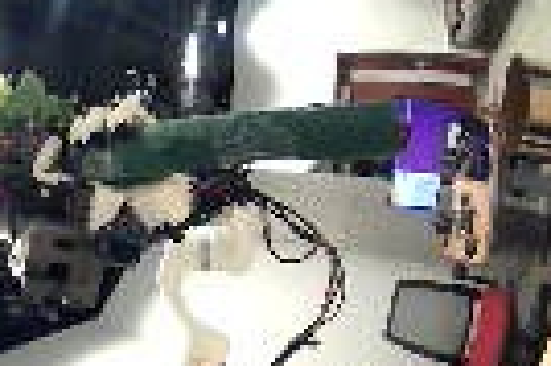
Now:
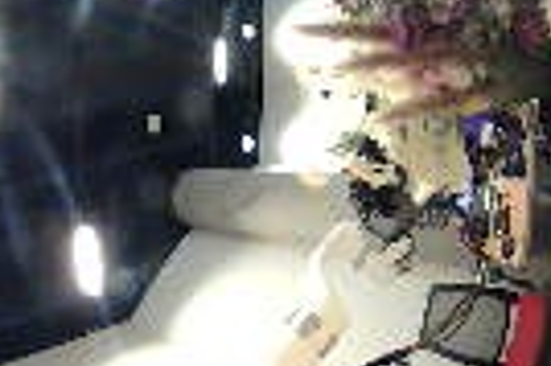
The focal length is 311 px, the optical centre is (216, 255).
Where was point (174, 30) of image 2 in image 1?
[148, 25]
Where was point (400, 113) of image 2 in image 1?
moved
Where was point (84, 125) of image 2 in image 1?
hidden
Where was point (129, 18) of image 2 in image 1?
[104, 12]
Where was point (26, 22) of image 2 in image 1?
[0, 14]
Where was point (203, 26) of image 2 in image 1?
[177, 22]
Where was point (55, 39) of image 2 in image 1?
[28, 31]
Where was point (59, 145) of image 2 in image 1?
hidden
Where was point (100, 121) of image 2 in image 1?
hidden
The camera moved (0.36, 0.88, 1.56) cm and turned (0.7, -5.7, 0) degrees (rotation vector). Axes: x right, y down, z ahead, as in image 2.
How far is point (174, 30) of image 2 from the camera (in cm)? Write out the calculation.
Match in image 1: (148, 25)
Lens distortion: too large to triangulate
Depth by eye ≈ 312.6 cm
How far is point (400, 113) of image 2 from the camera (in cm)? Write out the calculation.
Match in image 1: it moved, so can't triangulate
Depth by eye ≈ 23.9 cm
